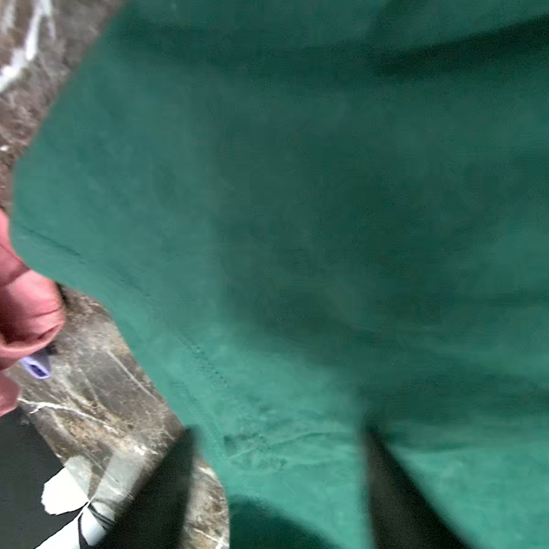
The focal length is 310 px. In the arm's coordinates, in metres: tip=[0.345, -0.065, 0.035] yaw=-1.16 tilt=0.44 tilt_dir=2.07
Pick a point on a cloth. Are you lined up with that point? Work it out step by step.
Cloth: at (378, 210)
Going straight down, the gripper lands at: (295, 389)
Offset right in the picture ≈ 0.019 m
Offset up in the picture ≈ 0.066 m
Picture right, in the arm's axes = (cos(yaw), sin(yaw)) = (cos(-1.16), sin(-1.16)) = (0.399, -0.917)
Picture up, in the arm's axes = (-sin(yaw), cos(yaw)) = (0.917, 0.399)
Move = offset right * picture right + offset up * picture up = 0.019 * (0.399, -0.917) + 0.066 * (0.917, 0.399) = (0.068, 0.009) m
New position = tip + move = (0.345, -0.065) + (0.068, 0.009) = (0.413, -0.056) m
Distance to move = sqrt(0.068^2 + 0.009^2) = 0.069 m
Lined up (within 0.02 m)? 0.069 >= 0.02, so no
